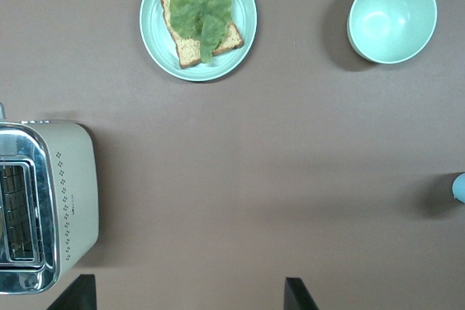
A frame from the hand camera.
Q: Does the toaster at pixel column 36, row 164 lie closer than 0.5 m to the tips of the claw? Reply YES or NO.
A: YES.
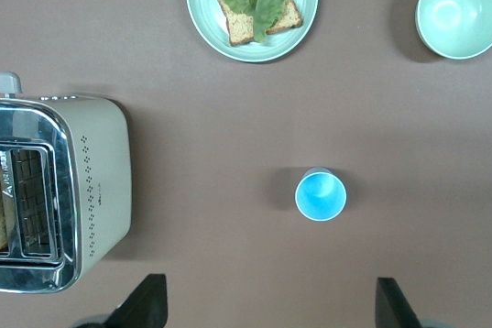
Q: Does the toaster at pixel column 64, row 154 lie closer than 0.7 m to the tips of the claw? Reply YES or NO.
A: YES.
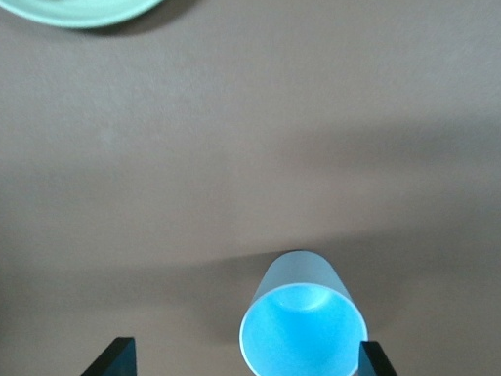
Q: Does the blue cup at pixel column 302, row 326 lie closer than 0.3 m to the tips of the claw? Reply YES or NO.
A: YES.
